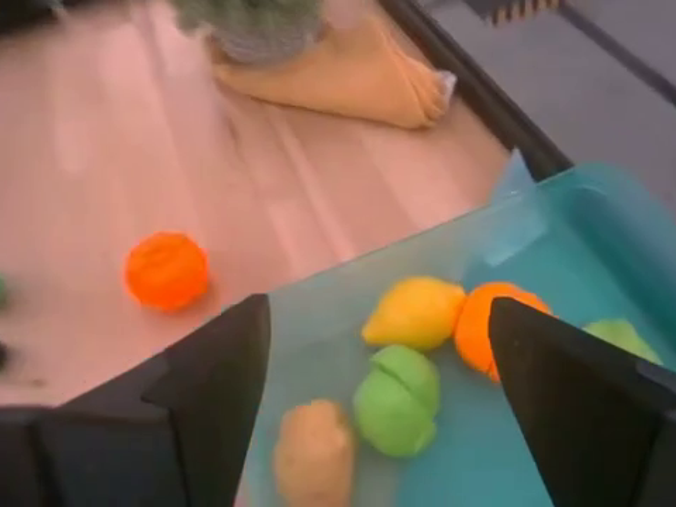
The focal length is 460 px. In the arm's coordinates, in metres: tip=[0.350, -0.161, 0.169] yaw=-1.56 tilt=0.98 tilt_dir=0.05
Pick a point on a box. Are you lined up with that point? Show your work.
Box: pixel (672, 302)
Going straight down, the gripper lands at: (370, 464)
Offset right in the image ≈ 0.177 m
Offset up in the image ≈ 0.078 m
Image right, in the arm's axes = (cos(yaw), sin(yaw)) = (cos(-1.56), sin(-1.56)) = (0.011, -1.000)
Image up, in the arm's axes = (-sin(yaw), cos(yaw)) = (1.000, 0.011)
Move = offset right × image right + offset up × image up = 0.177 × (0.011, -1.000) + 0.078 × (1.000, 0.011) = (0.080, -0.176) m
New position = tip + move = (0.350, -0.161) + (0.080, -0.176) = (0.430, -0.337) m
Distance to move = √(0.080² + (-0.176)²) = 0.193 m
Lined up (within 0.02 m)? 0.193 ≥ 0.02, so no
